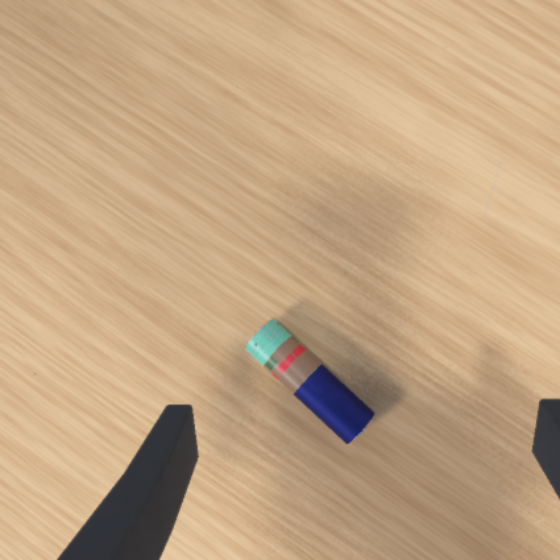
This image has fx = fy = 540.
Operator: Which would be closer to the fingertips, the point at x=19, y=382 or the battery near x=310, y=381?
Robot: the battery near x=310, y=381
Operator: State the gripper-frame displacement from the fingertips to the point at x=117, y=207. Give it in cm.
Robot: left 12.5 cm, up 3.3 cm and forward 16.4 cm
